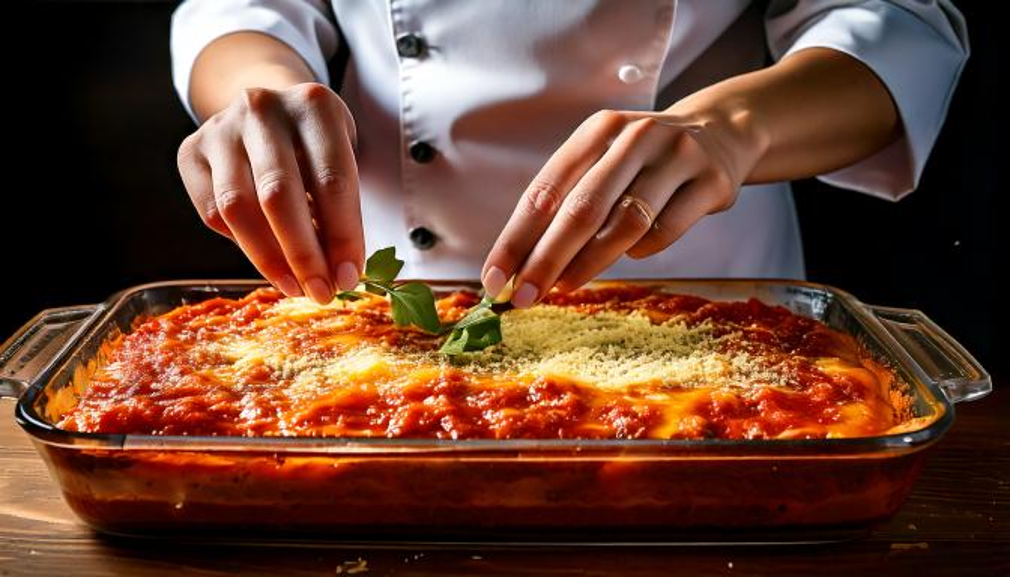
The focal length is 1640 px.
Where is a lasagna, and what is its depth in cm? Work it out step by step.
Location: (492, 385)
Edges: (89, 379), (889, 373)
Apparent span = √((889 − 89)² + (379 − 373)²) = 800 px
True span ≈ 33.5 cm
Depth = focal length × true span / apparent span = 1640 × 33.5 / 800 = 68.7 cm
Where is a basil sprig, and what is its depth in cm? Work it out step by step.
Location: (424, 307)
Edges: (365, 274), (495, 343)
Apparent span = √((495 − 365)² + (343 − 274)²) = 147 px
True span ≈ 6.4 cm
Depth = focal length × true span / apparent span = 1640 × 6.4 / 147 = 71.4 cm
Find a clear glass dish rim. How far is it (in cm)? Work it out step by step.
Location: (474, 444)
Edges: (15, 406), (947, 406)
Apparent span = 947 − 15 = 932 px
True span ≈ 33.2 cm
Depth = focal length × true span / apparent span = 1640 × 33.2 / 932 = 58.4 cm
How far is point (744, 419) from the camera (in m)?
0.647
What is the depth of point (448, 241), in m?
0.894
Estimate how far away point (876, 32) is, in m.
0.820
